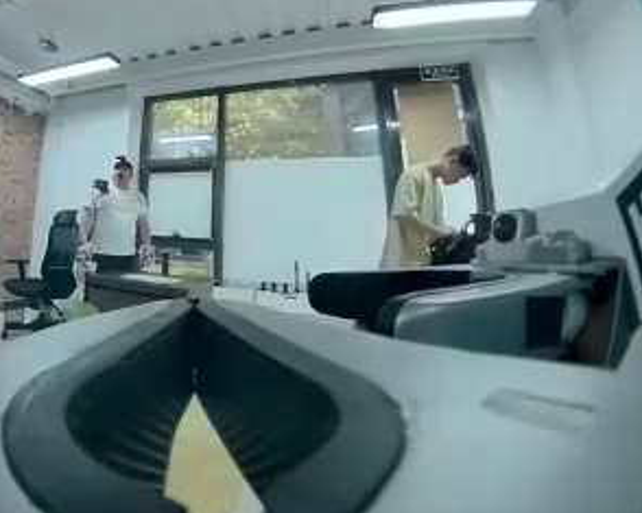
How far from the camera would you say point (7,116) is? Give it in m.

I'd estimate 2.307 metres.

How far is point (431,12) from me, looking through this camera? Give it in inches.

73.1 inches from the camera.

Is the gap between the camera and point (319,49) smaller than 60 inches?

no

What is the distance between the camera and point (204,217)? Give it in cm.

The depth is 327.6 centimetres.

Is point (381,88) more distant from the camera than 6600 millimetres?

no

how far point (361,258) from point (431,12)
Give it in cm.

About 214.8 centimetres apart.

